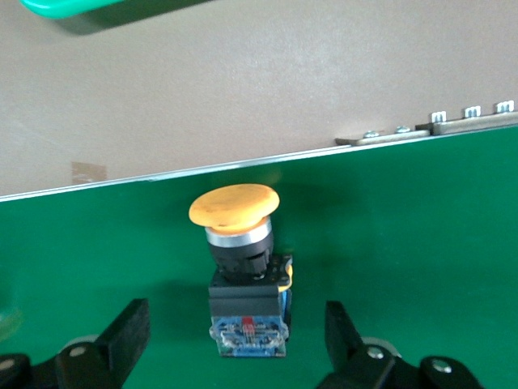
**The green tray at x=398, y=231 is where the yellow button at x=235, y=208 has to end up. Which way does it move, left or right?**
right

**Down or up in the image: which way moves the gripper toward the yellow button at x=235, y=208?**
up

